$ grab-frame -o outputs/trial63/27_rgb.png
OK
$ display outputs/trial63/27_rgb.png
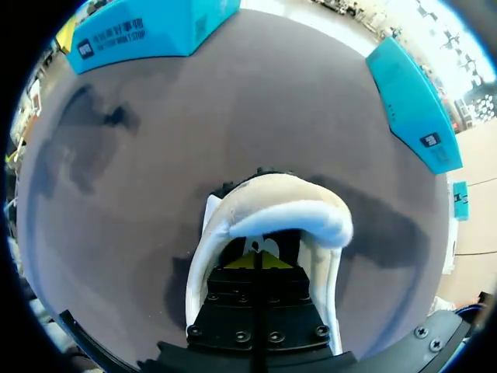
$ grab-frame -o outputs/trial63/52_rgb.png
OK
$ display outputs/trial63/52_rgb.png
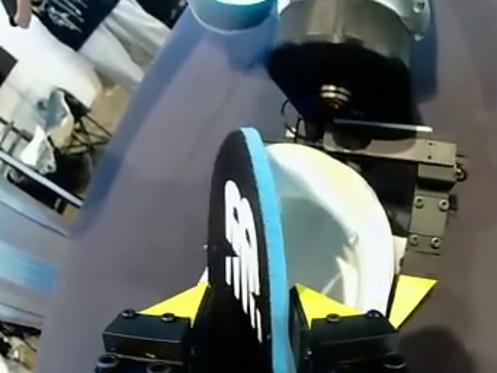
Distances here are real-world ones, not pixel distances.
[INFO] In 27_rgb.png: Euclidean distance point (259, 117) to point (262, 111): 0.010 m
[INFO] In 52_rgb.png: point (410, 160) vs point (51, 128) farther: point (51, 128)
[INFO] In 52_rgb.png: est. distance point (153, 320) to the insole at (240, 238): 0.042 m
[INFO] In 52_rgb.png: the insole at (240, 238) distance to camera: 0.107 m
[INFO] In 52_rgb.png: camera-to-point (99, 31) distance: 1.289 m
